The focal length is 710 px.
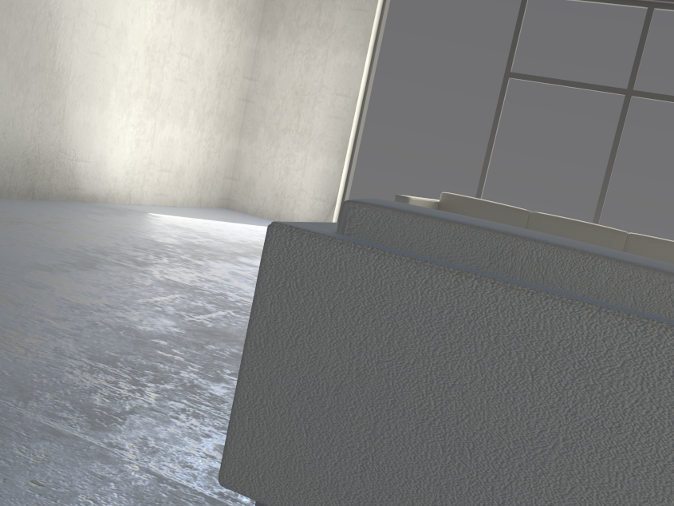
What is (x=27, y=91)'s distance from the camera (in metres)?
4.75

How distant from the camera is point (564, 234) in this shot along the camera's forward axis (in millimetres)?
4154

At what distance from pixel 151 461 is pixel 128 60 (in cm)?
459

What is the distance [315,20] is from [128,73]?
2024 millimetres

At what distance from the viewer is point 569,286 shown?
0.97 metres

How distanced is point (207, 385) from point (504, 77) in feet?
16.2

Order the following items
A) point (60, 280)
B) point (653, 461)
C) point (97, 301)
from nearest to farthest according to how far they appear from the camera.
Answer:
point (653, 461) → point (97, 301) → point (60, 280)

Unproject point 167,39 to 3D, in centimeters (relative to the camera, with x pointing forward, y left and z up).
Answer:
(584, 139, 175)

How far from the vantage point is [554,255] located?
98 centimetres

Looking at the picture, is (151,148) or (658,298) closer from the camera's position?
(658,298)

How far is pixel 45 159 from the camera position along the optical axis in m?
5.02

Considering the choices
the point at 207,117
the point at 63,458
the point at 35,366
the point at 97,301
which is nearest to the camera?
the point at 63,458

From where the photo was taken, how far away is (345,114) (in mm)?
6636

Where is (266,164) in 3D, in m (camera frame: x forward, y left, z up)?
(7.00, 0.69, 0.88)

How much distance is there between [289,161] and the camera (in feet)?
22.6

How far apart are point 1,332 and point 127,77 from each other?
3.81 m

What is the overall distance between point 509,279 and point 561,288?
7cm

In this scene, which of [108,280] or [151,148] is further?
[151,148]

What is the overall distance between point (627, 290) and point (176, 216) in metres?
5.10

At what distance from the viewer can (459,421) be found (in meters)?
0.97

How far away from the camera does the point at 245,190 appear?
280 inches

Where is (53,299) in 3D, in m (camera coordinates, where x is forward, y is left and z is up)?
(2.60, 1.03, -0.17)

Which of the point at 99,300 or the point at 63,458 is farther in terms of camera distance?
the point at 99,300
